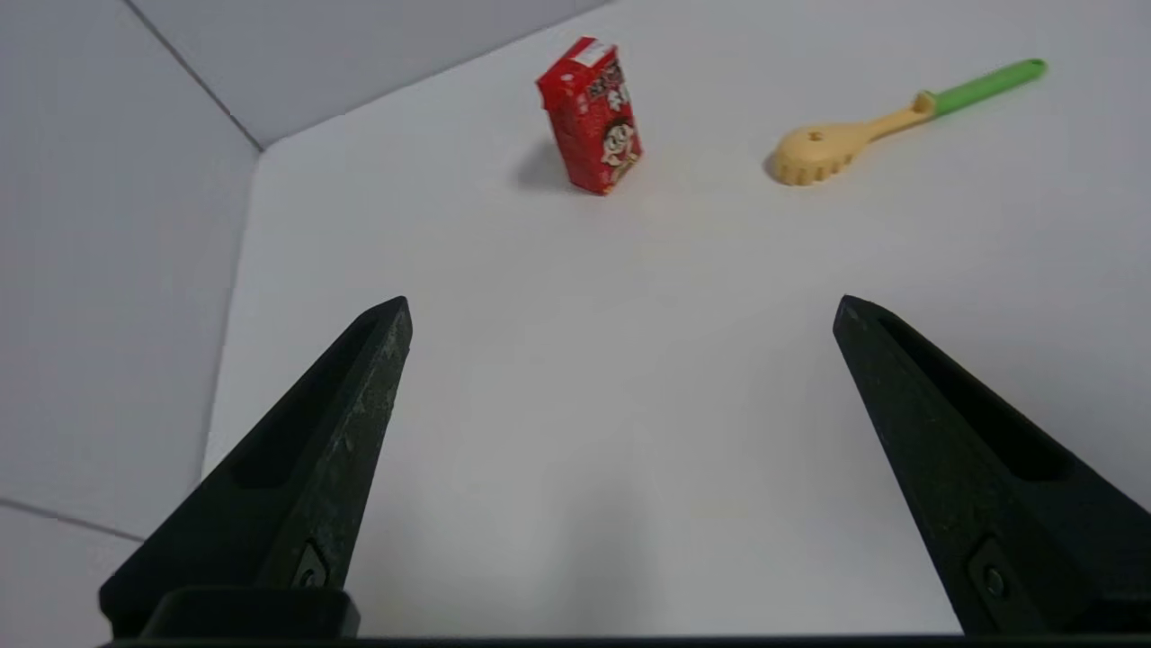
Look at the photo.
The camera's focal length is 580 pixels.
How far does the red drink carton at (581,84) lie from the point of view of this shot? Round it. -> I'd say 33cm.
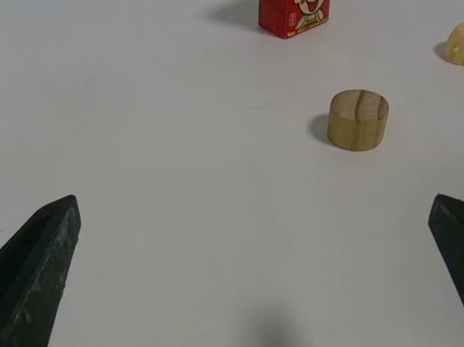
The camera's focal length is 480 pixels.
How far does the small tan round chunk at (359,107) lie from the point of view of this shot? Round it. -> I'd say 26cm.
